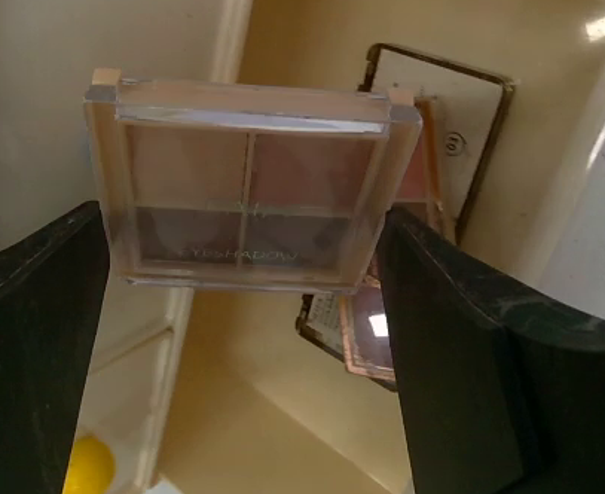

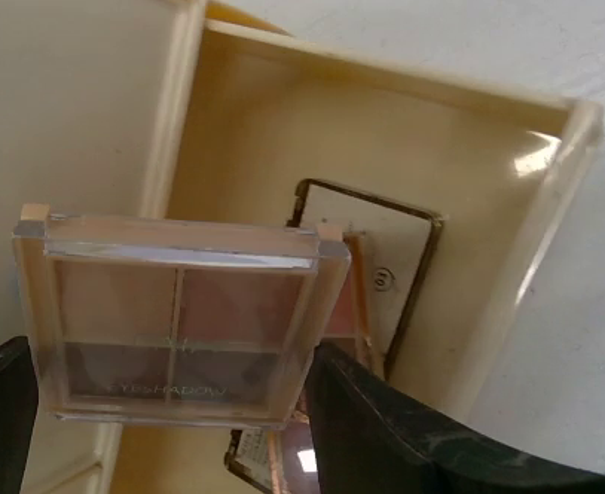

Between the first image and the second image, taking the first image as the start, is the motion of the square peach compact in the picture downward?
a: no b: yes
b

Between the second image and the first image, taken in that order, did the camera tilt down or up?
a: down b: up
a

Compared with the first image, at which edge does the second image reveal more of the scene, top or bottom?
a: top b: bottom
a

